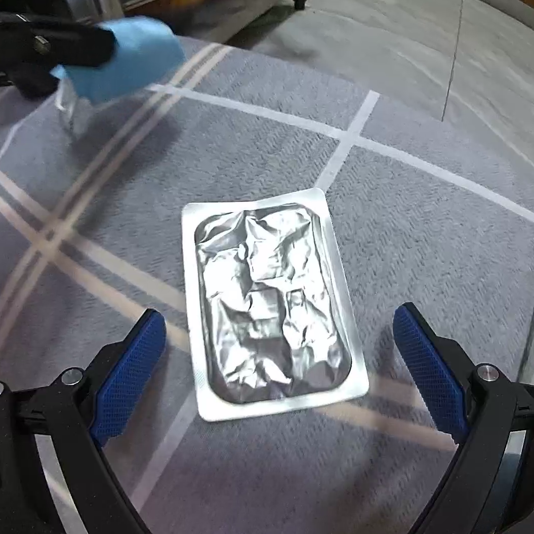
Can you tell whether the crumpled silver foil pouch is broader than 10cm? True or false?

false

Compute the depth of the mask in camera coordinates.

about 11.2cm

